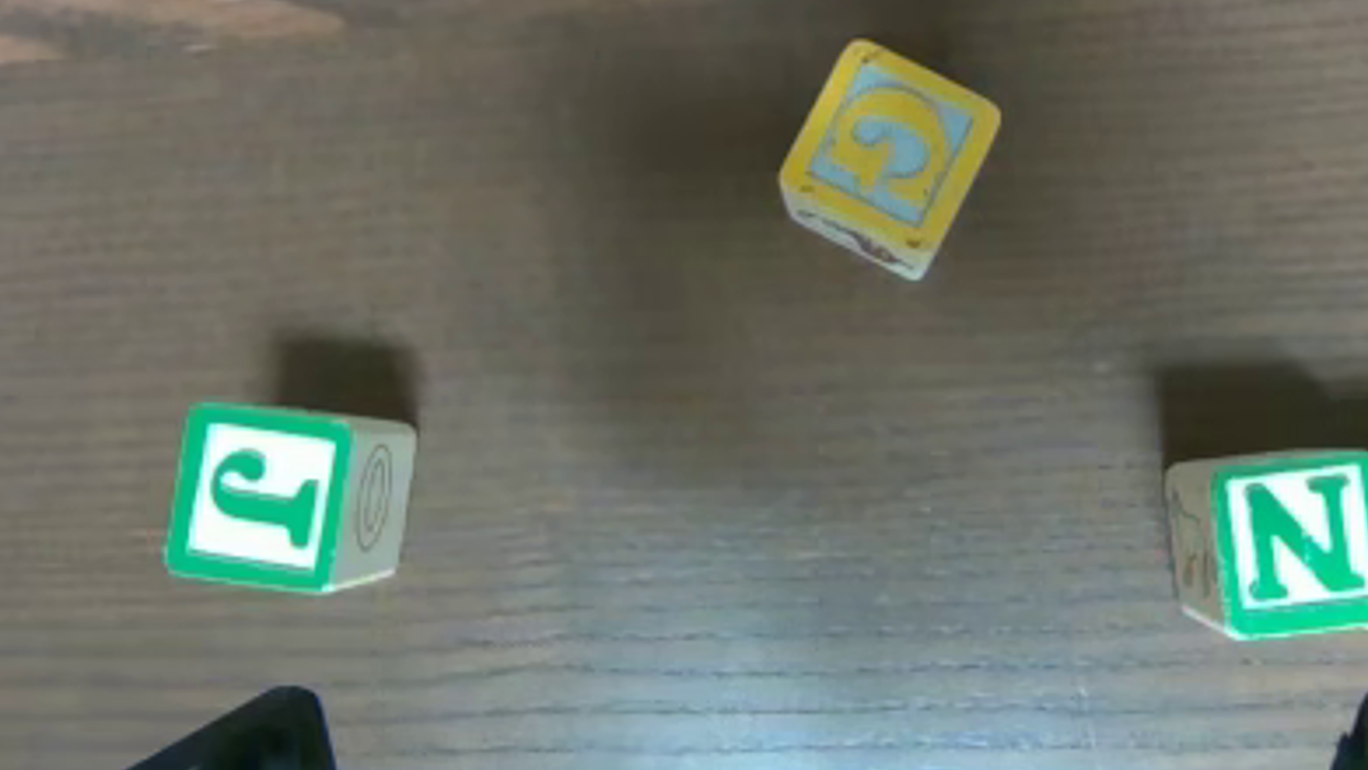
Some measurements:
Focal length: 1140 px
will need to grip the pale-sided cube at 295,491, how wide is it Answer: The breadth of the pale-sided cube at 295,491 is about 0.039 m.
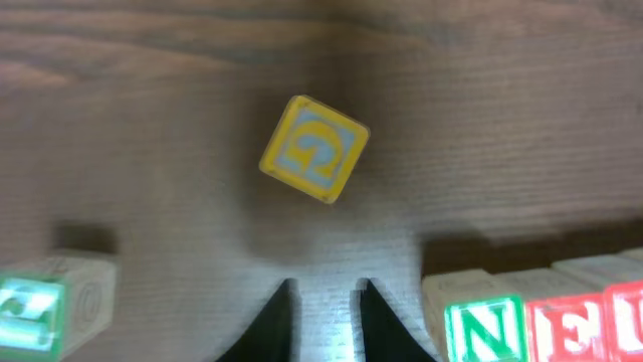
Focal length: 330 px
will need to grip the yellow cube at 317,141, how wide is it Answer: The breadth of the yellow cube at 317,141 is about 0.031 m.
